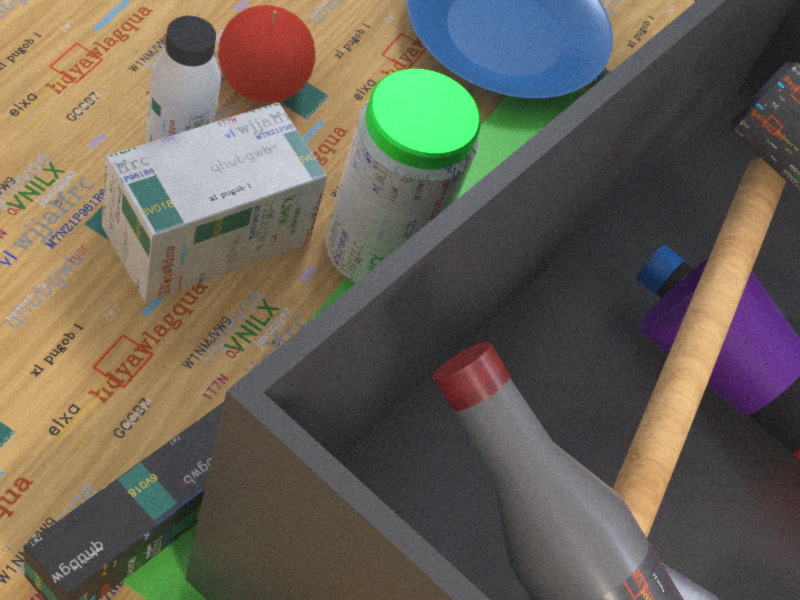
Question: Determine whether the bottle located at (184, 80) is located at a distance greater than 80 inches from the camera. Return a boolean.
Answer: False

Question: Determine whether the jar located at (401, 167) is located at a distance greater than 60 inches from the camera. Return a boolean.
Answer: False

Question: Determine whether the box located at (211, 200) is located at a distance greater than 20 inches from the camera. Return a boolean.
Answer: True

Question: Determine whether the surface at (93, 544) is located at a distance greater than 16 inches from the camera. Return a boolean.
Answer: True

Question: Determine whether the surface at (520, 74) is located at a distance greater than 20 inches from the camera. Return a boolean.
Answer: True

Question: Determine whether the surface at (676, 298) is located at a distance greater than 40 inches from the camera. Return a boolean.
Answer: False

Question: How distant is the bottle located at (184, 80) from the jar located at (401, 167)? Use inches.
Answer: 6 inches

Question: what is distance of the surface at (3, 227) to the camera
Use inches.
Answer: 34 inches

